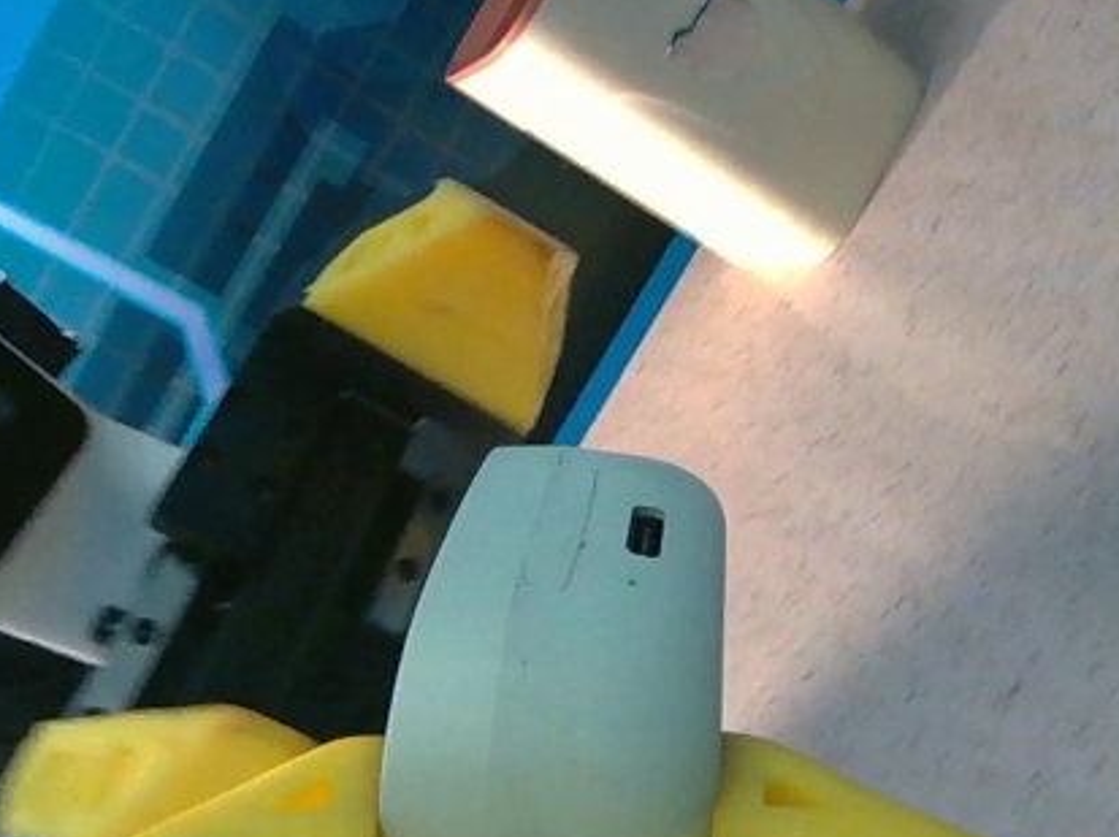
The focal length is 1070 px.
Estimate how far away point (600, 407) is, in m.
0.723
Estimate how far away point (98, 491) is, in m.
0.221
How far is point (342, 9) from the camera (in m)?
0.667
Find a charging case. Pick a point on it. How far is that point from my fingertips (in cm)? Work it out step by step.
Where the fingertips would meet: at (553, 805), depth ~ 9.3 cm
Charging case: at (554, 713), depth ~ 7.7 cm
Forward = object depth - fingertip depth = 7.7 - 9.3 = -1.6 cm
Right of the fingertips ~ 0.0 cm
Down from the fingertips ~ -1.3 cm
Straight-line distance = sqrt(forward**2 + right**2 + down**2) = sqrt((-1.6)**2 + 0.0**2 + (-1.3)**2) = 2.1 cm
